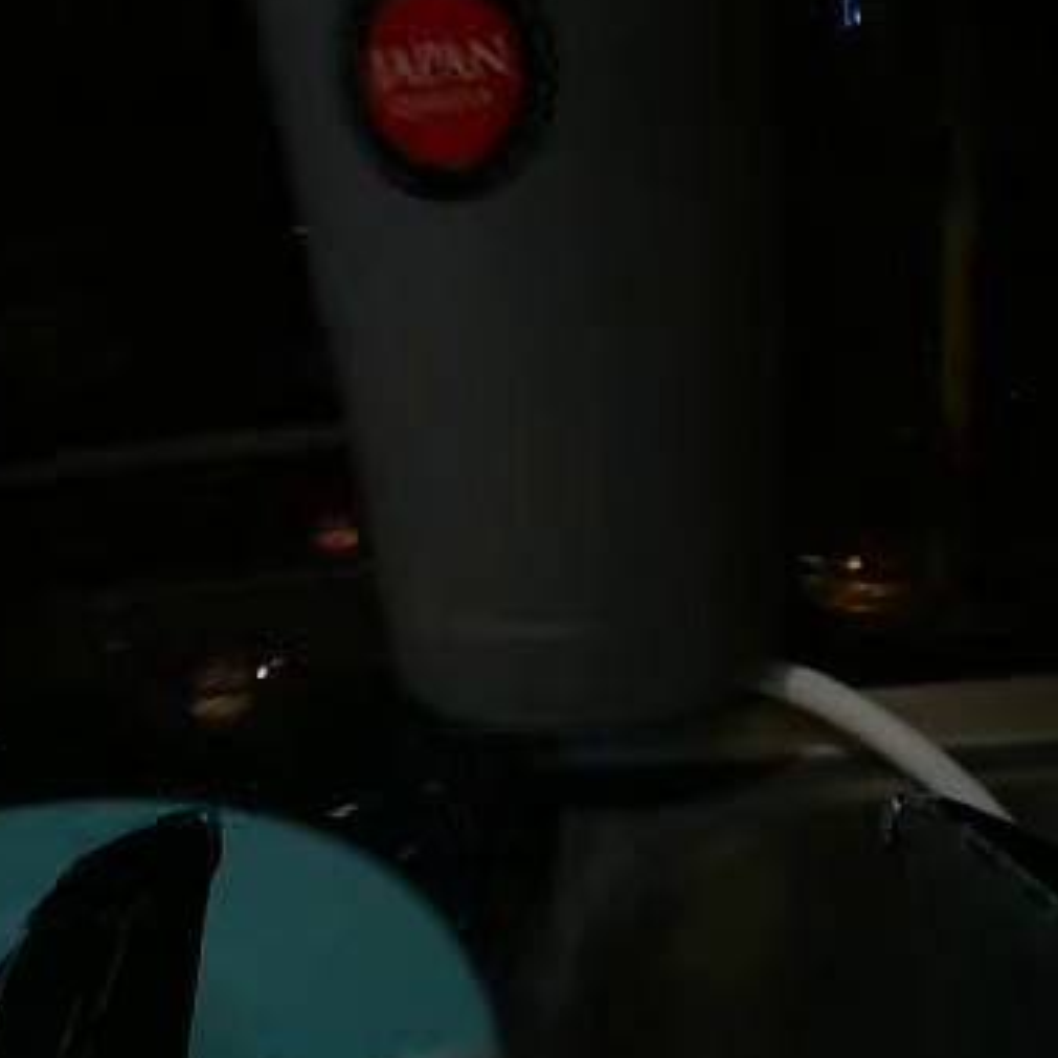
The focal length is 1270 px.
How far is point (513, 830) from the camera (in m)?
0.32
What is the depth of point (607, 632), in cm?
31.5
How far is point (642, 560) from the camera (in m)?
0.31
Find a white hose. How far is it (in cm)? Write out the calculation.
Location: (795, 685)
Edges: (771, 669), (1001, 804)
Size in pixels = √((1001 − 771)² + (804 − 669)²) = 267 px
True size ≈ 6.9 cm
Depth = focal length × true size / size in pixels = 1270 × 6.9 / 267 = 32.8 cm
